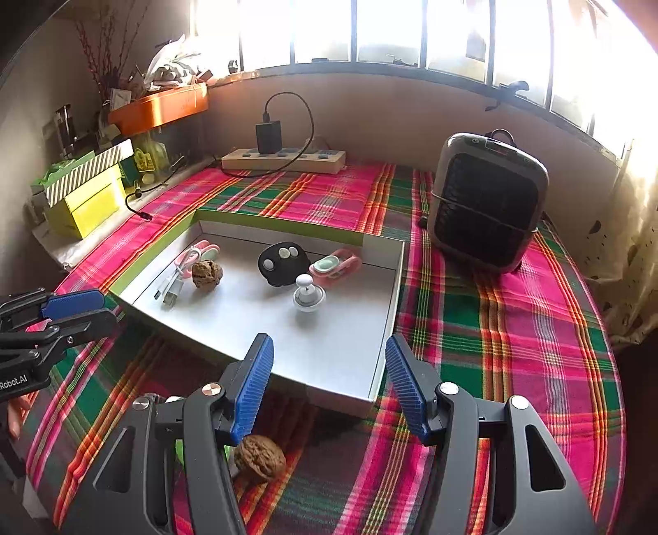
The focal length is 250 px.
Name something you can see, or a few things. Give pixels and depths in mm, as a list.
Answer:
- rounded grey heater [487,202]: 198 mm

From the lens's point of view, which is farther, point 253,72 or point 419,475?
point 253,72

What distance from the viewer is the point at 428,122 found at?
1.349 feet

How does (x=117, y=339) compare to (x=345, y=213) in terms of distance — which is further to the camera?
(x=345, y=213)

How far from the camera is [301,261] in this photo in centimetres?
22.9

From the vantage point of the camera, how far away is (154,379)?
0.154 meters

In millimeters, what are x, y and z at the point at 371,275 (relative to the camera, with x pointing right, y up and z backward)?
(42, 0, -235)

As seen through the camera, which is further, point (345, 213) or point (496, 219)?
point (345, 213)

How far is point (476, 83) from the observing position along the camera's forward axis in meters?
0.316

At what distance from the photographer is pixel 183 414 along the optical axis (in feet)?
0.200

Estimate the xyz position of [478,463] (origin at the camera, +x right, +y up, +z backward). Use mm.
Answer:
(100, -123, -110)

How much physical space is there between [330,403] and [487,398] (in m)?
0.117

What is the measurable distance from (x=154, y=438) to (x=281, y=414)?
0.104m

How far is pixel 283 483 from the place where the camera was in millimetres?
111

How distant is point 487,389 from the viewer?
149 mm

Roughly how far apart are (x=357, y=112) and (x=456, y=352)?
487 millimetres

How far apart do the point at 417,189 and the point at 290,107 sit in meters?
0.340

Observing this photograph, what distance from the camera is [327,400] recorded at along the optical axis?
0.442ft
